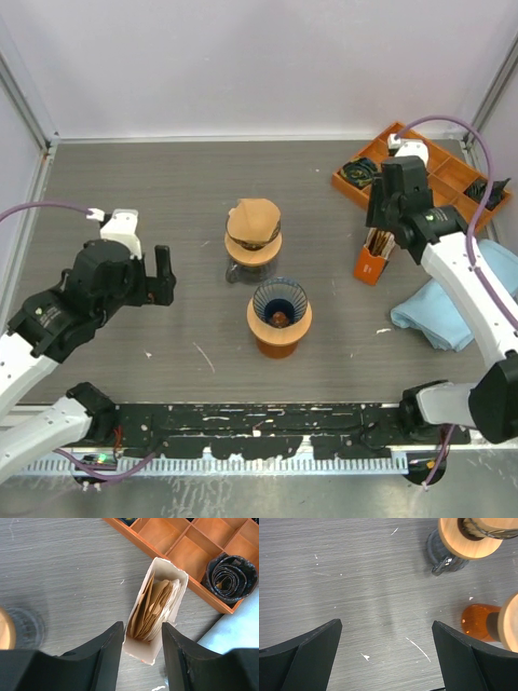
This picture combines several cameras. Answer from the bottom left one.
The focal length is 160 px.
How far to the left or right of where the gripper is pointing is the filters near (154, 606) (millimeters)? To be in line with the filters near (154, 606), the fingertips should slide 18 millimeters to the right.
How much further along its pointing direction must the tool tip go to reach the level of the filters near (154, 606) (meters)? The approach depth from the fingertips to the filters near (154, 606) is about 0.071 meters.
